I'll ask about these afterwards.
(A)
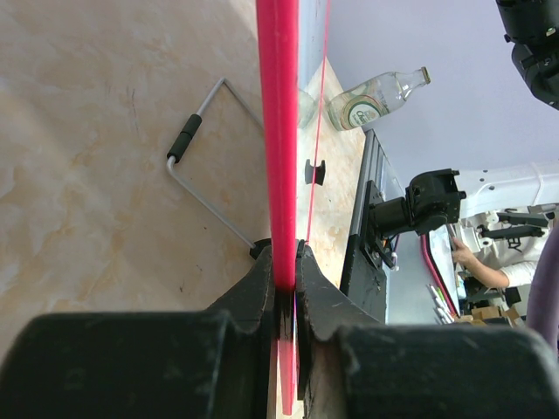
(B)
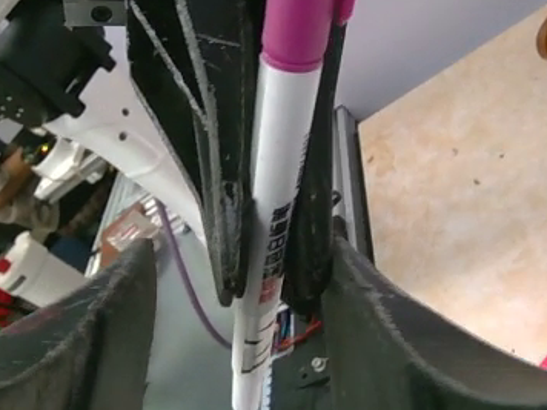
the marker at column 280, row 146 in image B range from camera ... 111 millimeters
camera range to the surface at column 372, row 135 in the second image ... 766 millimeters
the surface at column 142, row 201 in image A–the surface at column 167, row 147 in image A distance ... 54 millimeters
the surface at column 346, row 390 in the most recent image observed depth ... 113 millimeters
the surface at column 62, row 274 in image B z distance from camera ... 928 millimeters
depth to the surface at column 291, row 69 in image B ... 100 millimeters
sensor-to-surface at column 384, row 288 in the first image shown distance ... 572 millimeters
